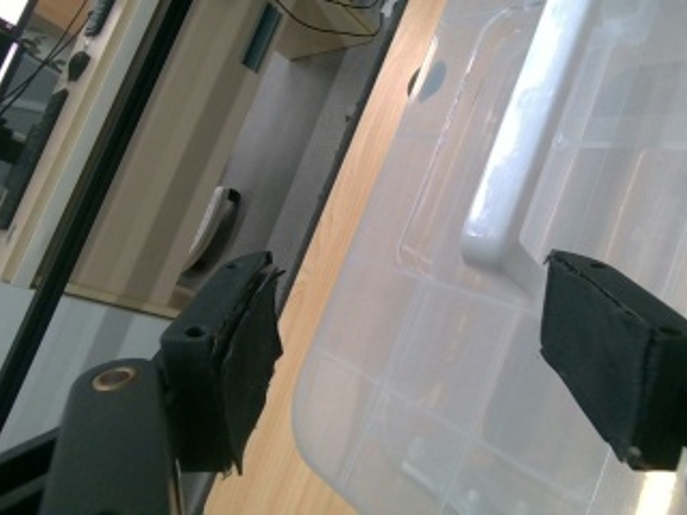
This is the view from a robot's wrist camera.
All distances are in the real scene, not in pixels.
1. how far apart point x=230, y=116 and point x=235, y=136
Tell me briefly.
5.8 centimeters
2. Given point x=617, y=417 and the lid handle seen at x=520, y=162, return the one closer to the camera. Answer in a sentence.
Point x=617, y=417 is closer.
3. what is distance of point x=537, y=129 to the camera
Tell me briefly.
Somewhere near 11.6 centimeters.
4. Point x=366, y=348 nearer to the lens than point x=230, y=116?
Yes.
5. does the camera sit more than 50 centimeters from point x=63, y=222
Yes.
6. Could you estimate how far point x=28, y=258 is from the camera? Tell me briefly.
Looks like 114.3 centimeters.
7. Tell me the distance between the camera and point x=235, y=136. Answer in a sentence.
Its depth is about 143.5 centimeters.
